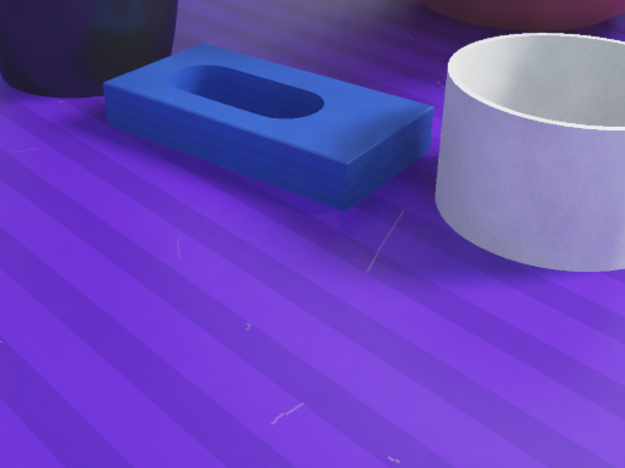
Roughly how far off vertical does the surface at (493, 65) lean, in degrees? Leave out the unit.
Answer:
0
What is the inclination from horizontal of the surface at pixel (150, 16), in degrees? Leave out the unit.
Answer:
81
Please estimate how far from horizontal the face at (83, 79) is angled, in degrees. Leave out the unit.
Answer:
77
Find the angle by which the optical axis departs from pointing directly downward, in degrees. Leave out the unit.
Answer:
58
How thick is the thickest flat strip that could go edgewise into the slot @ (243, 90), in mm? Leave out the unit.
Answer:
24
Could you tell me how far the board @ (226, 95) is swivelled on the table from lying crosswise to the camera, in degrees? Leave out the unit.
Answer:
36
